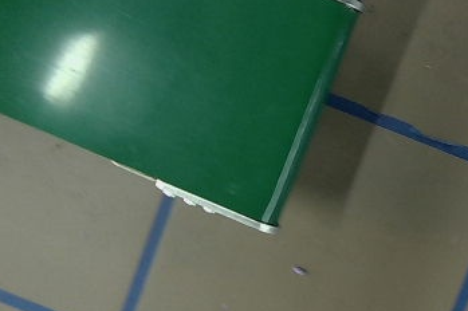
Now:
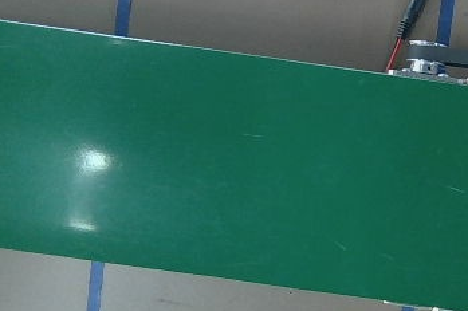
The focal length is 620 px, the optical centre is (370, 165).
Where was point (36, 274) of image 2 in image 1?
out of view
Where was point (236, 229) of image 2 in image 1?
out of view
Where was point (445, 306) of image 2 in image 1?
[171, 182]
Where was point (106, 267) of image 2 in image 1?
out of view
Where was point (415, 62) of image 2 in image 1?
out of view
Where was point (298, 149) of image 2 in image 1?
out of view
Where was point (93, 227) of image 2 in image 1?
out of view
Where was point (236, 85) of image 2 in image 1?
out of view
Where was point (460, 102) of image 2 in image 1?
out of view
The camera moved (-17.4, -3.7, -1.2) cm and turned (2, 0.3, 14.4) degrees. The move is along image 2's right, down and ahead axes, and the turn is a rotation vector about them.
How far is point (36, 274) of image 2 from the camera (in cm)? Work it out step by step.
In image 1: out of view, so can't triangulate
Depth by eye ≈ 48.3 cm
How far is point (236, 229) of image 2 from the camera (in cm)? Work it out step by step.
In image 1: out of view, so can't triangulate
Depth by eye ≈ 41.2 cm
